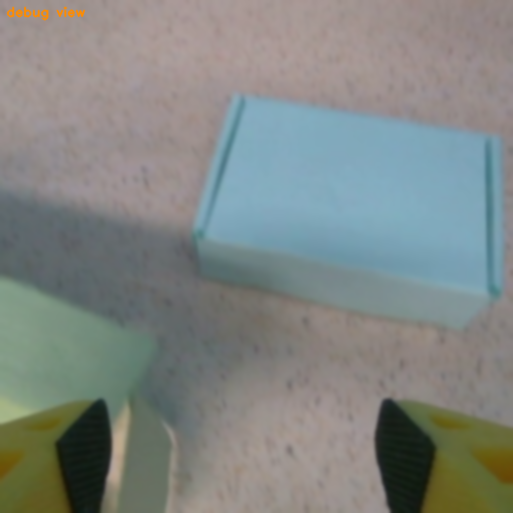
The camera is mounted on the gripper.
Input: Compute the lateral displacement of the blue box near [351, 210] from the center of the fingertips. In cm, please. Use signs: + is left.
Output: -5.7
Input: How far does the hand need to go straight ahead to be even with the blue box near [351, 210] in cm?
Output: 15.3
